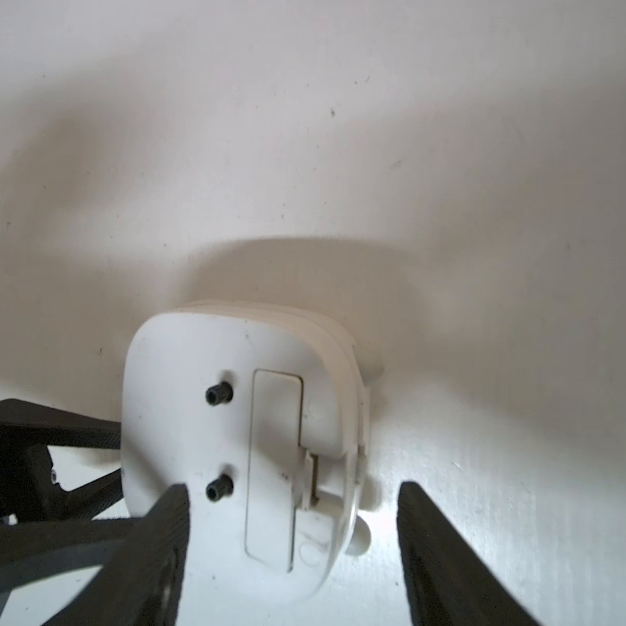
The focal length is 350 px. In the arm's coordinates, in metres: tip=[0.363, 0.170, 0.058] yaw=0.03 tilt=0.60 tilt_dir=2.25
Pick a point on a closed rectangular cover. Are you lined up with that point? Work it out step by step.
Closed rectangular cover: pixel (272, 460)
Going straight down, the gripper lands at: (297, 496)
Error right in the image ~ -0.008 m
Error up in the image ~ 0.008 m
Image right, in the arm's axes = (cos(yaw), sin(yaw)) = (cos(0.03), sin(0.03)) = (1.000, 0.030)
Image up, in the arm's axes = (-sin(yaw), cos(yaw)) = (-0.030, 1.000)
Move = error right * image right + error up * image up = -0.008 * (1.000, 0.030) + 0.008 * (-0.030, 1.000) = (-0.008, 0.008) m
Target = tip + move = (0.363, 0.170) + (-0.008, 0.008) = (0.355, 0.178) m
Distance to move = sqrt((-0.008)**2 + 0.008**2) = 0.011 m
Lined up (within 0.02 m)? 0.011 < 0.02, so yes
